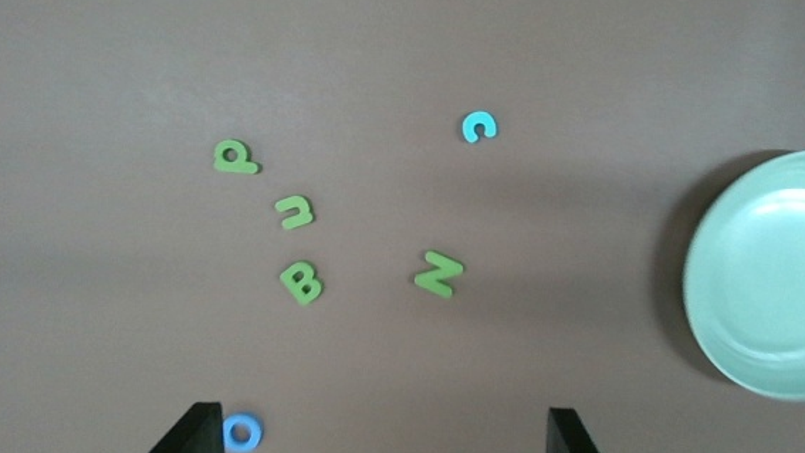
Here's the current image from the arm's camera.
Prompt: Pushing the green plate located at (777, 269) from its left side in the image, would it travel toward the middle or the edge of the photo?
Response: The edge.

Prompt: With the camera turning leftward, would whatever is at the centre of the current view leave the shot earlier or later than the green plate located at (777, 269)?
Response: Later.

